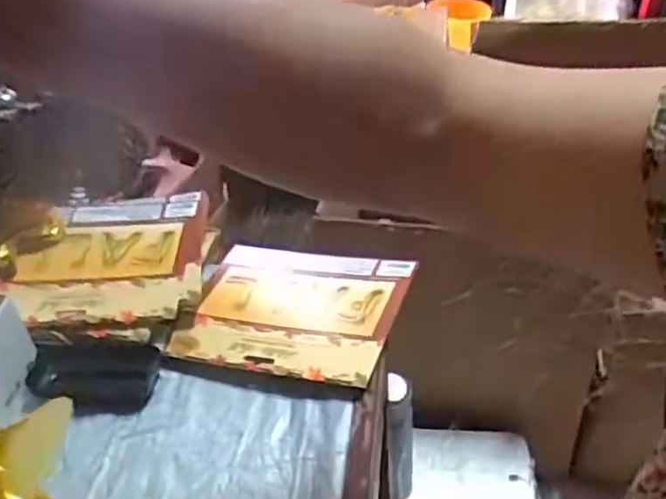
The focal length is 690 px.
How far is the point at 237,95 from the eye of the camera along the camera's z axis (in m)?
0.317

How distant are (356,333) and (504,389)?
2.143 ft

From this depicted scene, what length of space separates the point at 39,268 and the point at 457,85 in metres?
0.465

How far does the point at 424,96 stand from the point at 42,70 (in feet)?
0.546

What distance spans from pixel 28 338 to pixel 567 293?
0.787m

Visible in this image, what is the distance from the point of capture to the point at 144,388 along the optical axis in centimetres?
55.6

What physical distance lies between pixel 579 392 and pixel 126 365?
2.657 ft

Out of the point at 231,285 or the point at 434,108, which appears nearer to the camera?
the point at 434,108

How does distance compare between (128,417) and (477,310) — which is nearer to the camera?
(128,417)

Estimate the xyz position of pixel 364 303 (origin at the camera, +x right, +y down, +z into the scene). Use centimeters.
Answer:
(2.6, 4.9, 59.7)

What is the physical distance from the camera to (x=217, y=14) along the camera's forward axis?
11.72 inches

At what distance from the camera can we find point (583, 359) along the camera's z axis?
109.7 centimetres

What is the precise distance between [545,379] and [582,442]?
0.474ft

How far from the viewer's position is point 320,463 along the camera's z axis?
482 millimetres

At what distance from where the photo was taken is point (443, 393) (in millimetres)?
1156

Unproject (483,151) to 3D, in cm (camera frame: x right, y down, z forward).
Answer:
(7.1, -4.5, 33.6)

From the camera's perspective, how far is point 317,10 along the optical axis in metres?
0.301

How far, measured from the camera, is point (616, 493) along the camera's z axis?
47.52 inches

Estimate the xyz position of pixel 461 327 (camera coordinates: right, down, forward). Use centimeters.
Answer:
(20.6, 12.8, 110.7)

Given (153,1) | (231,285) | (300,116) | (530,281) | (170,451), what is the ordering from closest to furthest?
(153,1), (300,116), (170,451), (231,285), (530,281)

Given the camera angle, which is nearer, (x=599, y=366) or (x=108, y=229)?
(x=108, y=229)

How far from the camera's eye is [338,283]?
24.81 inches

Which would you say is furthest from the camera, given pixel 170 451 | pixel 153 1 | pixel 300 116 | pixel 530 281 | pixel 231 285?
pixel 530 281
